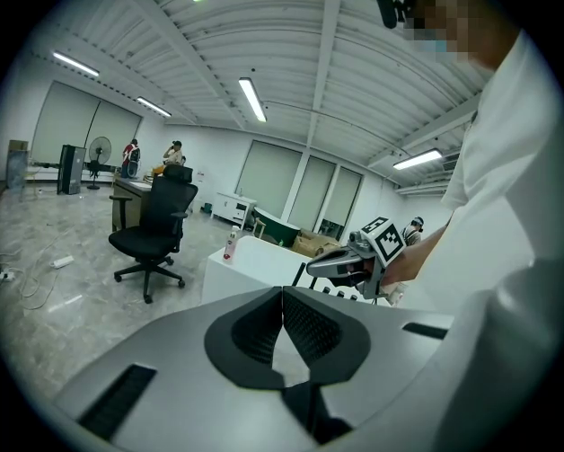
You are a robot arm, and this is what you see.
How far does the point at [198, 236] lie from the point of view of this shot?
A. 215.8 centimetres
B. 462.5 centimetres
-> A. 215.8 centimetres
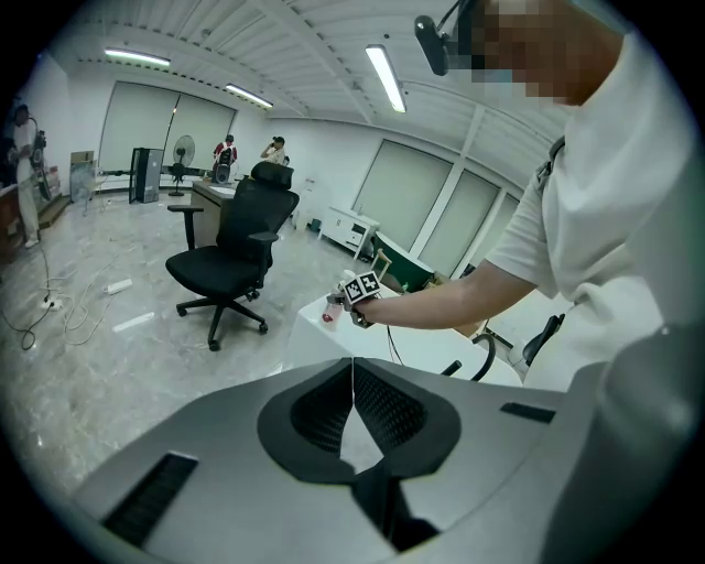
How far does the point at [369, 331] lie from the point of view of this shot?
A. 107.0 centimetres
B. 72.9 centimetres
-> B. 72.9 centimetres
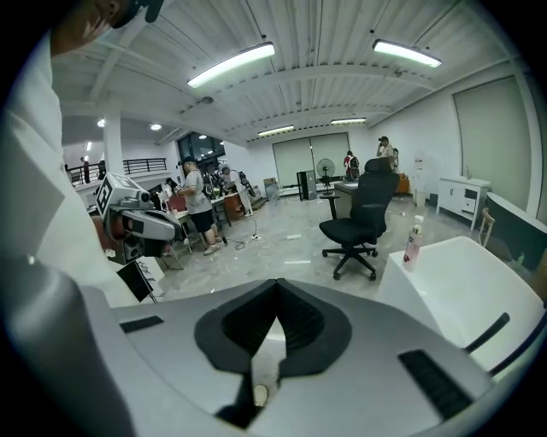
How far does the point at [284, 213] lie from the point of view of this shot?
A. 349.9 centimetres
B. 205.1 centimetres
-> A. 349.9 centimetres
